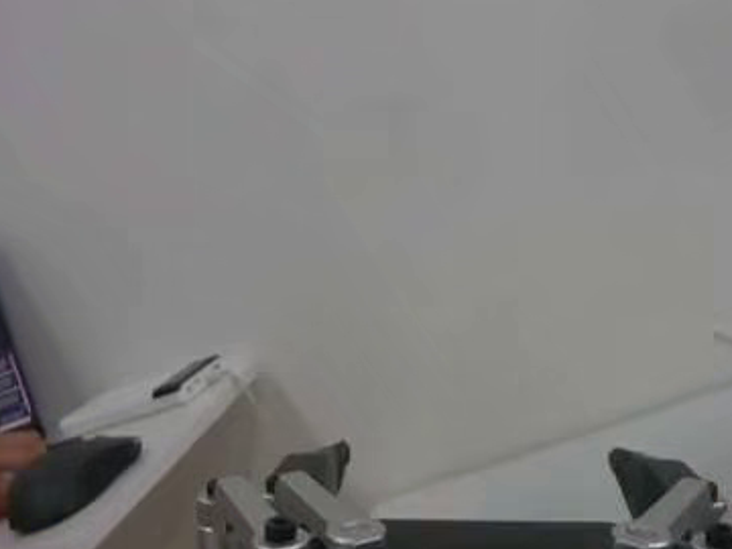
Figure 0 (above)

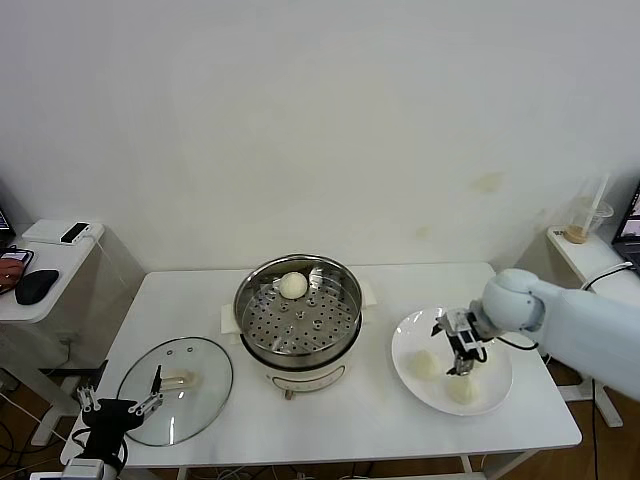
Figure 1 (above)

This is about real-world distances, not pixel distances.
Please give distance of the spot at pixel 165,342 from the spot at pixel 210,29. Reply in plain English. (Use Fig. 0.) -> The spot at pixel 210,29 lies at a distance from the spot at pixel 165,342 of about 34.0 cm.
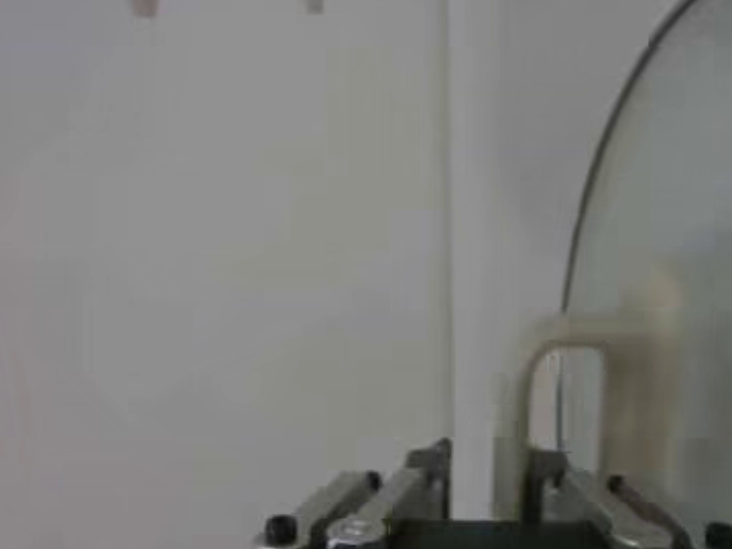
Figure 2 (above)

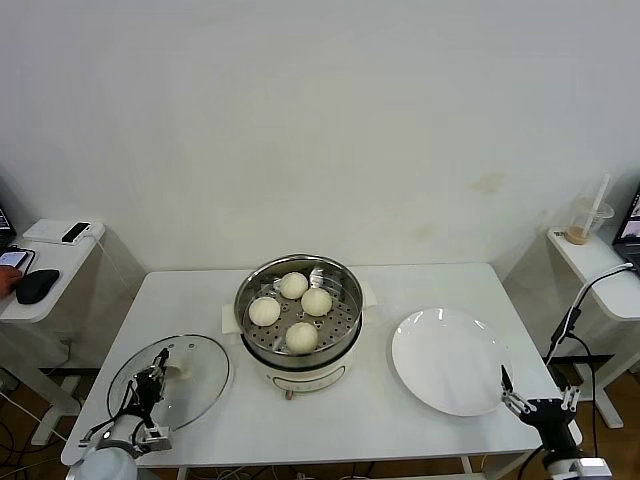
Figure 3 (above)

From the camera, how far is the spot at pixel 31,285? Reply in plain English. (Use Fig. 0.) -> The depth of the spot at pixel 31,285 is 80.4 cm.
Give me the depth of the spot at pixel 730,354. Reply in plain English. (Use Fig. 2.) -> The spot at pixel 730,354 sits 21.0 cm from the camera.
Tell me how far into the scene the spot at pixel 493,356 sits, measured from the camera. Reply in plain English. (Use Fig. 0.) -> The range from the camera to the spot at pixel 493,356 is 71.6 cm.
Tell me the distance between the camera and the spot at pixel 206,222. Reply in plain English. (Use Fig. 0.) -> The spot at pixel 206,222 appears at a camera distance of 74.7 cm.
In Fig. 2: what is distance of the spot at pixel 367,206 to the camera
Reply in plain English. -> The distance from the camera to the spot at pixel 367,206 is 58.9 cm.
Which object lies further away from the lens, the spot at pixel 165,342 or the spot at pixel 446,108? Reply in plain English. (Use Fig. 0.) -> Between the spot at pixel 446,108 and the spot at pixel 165,342, the one that lies farther from the camera is the spot at pixel 165,342.
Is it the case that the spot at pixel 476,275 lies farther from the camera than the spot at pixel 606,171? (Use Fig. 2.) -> yes
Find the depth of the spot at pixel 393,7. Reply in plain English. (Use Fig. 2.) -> The spot at pixel 393,7 is at a depth of 58.5 cm.
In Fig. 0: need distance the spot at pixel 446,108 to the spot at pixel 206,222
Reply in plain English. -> The distance from the spot at pixel 446,108 to the spot at pixel 206,222 is 28.3 cm.
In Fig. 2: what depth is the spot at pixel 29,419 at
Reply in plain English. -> The distance from the camera to the spot at pixel 29,419 is 57.1 cm.
